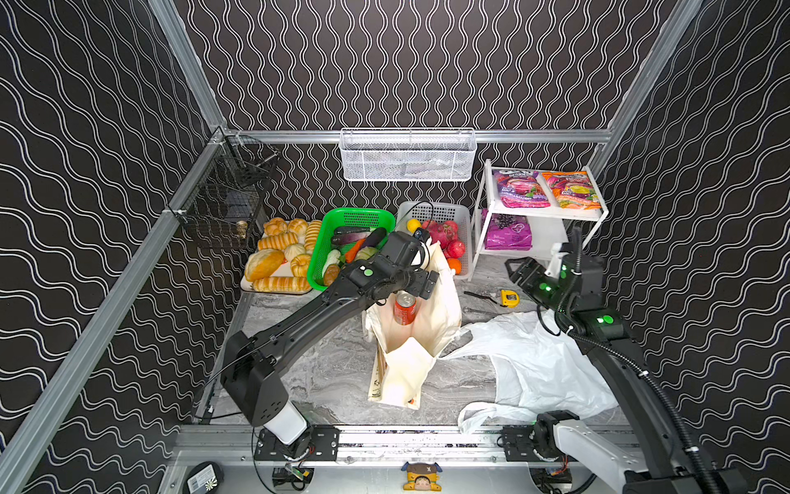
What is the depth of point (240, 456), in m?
0.745
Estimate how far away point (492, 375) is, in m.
0.870
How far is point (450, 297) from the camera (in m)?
0.750
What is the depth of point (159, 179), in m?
0.713
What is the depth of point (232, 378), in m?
0.451
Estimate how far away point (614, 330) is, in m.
0.504
